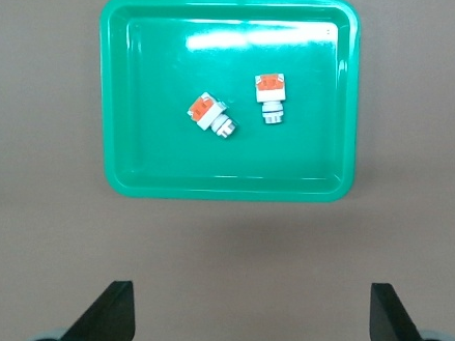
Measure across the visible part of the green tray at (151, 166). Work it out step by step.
True size: about 33.1 cm
Opposite edges: (102, 94), (357, 100)
Size in the image = sqrt((357 - 102)^2 + (100 - 94)^2) = 255 px
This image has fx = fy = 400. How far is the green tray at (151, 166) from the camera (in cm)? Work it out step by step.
Depth = focal length * true size / size in the image = 400 * 33.1 / 255 = 51.9 cm
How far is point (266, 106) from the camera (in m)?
0.519
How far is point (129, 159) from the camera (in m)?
0.555
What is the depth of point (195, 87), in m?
0.547
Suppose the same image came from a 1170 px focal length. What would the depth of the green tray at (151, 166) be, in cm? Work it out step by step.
Depth = focal length * true size / size in the image = 1170 * 33.1 / 255 = 151.9 cm
